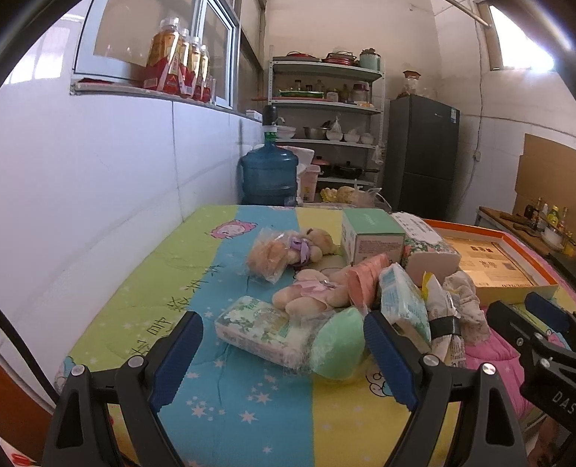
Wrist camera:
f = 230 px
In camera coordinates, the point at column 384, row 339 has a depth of 85 millimetres.
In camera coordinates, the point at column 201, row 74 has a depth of 446 millimetres.
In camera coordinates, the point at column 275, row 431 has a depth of 111 millimetres.
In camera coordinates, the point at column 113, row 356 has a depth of 146 millimetres.
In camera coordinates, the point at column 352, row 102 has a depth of 1825 millimetres.
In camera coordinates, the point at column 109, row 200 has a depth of 233 millimetres.
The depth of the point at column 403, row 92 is 1630 millimetres.
